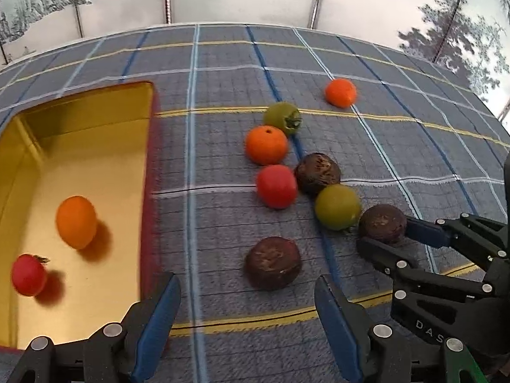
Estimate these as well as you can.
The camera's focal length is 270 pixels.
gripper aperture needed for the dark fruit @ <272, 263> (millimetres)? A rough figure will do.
The dark fruit @ <272, 263>: about 37 mm.
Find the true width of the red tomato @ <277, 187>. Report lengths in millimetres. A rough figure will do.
Best guess: 30 mm.
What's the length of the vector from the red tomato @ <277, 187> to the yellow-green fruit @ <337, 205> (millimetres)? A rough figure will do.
46 mm
